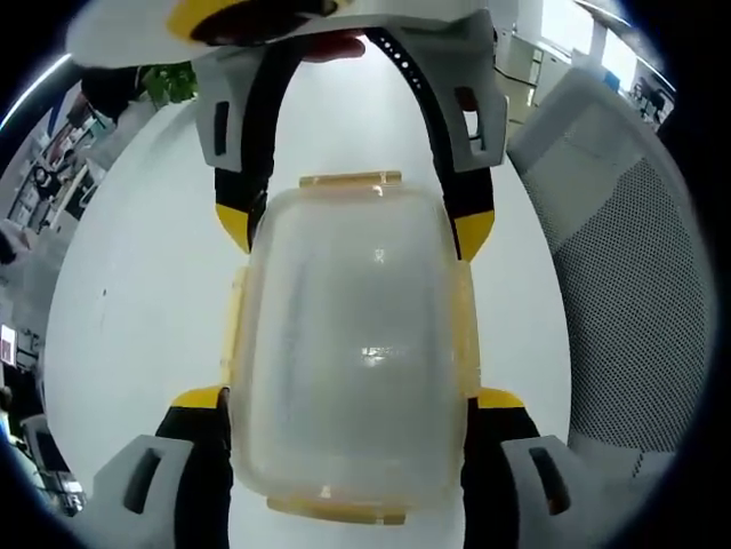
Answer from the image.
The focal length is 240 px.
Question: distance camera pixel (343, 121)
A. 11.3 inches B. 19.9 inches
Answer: A

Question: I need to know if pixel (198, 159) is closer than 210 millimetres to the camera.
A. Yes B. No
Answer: B

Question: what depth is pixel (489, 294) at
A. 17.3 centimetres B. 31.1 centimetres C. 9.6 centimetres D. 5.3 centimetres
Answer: A

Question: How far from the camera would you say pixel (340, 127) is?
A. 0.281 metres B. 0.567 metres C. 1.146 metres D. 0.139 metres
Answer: A

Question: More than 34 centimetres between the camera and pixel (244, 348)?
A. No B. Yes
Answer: A

